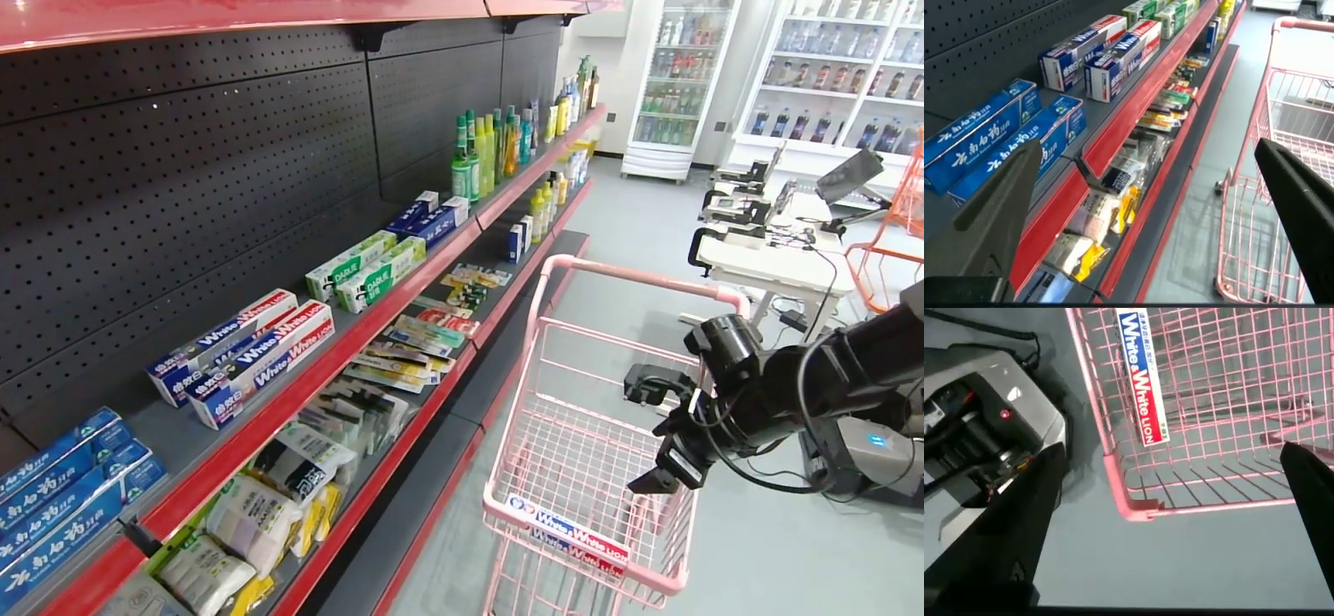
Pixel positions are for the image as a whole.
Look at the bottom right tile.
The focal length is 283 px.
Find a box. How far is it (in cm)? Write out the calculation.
Position in the image: (1138, 377)
Opposite edges: (1129, 378), (1157, 372)
Span in pixels = sqrt((1157 - 1129)^2 + (378 - 372)^2) = 29 px
Actual span ≈ 3.6 cm
Distance from the camera = focal length * actual span / span in pixels = 283 * 3.6 / 29 = 35.1 cm
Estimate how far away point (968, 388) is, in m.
0.795
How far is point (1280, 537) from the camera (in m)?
1.081
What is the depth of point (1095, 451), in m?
1.004
